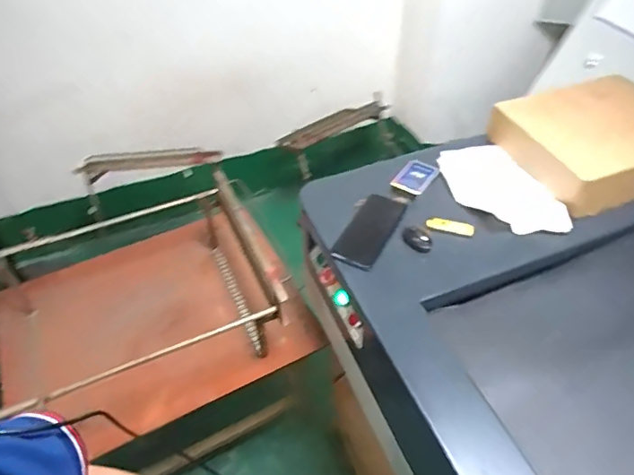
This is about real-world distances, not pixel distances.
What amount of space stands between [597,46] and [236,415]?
50.68 inches

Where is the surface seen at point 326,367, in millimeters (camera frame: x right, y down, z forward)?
(29, 371, 1429)

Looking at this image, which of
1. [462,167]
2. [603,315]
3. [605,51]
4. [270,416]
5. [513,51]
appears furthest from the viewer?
[513,51]

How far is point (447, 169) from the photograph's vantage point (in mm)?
970

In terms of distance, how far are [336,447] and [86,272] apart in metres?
0.82

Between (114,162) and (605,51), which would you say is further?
(114,162)

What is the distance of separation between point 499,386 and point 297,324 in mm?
472

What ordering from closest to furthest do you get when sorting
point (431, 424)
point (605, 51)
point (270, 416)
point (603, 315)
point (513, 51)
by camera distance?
point (431, 424) < point (603, 315) < point (605, 51) < point (270, 416) < point (513, 51)

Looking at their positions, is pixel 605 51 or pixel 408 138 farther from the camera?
pixel 408 138

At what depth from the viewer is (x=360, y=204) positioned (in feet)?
3.00

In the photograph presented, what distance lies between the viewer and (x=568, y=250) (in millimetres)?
849

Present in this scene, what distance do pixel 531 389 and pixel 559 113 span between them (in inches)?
21.05

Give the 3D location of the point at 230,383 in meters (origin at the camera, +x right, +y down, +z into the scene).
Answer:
(-0.185, 0.311, 1.073)

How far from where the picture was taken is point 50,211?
183.4 cm

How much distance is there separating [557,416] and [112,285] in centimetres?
100.0

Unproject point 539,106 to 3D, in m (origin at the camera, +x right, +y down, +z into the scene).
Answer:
(0.440, -0.260, 0.976)

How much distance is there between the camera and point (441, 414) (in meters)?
0.66

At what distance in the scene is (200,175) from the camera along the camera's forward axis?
1956 millimetres

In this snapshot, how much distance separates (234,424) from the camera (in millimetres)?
1352

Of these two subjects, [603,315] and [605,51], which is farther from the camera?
[605,51]

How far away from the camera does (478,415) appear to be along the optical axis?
2.106 ft

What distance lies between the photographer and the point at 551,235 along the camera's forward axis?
33.53 inches

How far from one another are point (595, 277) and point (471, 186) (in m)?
0.27
